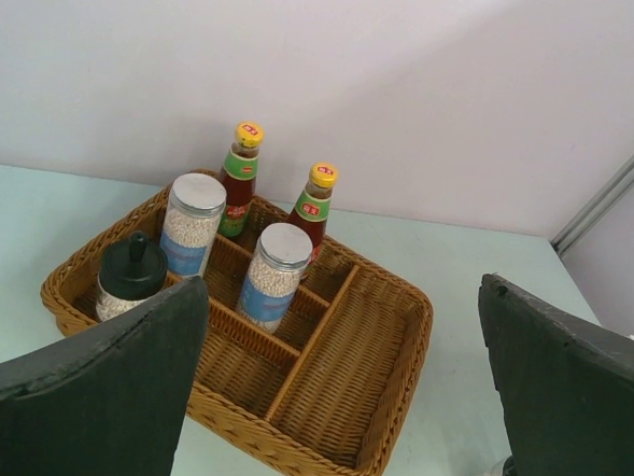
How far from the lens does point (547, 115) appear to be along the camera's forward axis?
2.405 ft

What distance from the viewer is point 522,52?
0.642 m

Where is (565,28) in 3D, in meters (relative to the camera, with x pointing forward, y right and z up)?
(0.623, 0.352, 0.296)

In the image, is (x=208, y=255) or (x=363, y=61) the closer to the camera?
(x=208, y=255)

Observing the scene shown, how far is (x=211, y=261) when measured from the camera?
627mm

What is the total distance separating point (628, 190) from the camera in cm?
85.8

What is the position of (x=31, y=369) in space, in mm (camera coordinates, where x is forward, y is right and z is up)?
(80, -48, -22)

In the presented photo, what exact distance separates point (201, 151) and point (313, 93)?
186 mm

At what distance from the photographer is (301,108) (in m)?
0.660

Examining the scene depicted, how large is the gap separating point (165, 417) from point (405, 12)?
589mm

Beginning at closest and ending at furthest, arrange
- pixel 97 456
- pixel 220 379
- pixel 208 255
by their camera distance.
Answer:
pixel 97 456 → pixel 220 379 → pixel 208 255

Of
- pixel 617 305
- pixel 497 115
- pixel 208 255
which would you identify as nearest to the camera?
pixel 208 255

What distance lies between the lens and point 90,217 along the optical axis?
2.092ft

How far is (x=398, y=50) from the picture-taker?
61.6 centimetres

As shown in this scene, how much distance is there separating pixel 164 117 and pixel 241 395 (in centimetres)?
38.1

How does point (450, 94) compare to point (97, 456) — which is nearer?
point (97, 456)

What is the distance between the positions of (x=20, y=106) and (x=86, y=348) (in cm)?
63.4

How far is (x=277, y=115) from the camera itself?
0.664 metres

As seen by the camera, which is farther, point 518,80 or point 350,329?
point 518,80

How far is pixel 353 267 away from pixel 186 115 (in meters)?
0.310

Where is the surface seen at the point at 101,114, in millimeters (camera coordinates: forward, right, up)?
(626, -283, 163)

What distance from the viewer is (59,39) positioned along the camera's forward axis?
0.550 metres

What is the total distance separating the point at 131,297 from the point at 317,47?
380mm
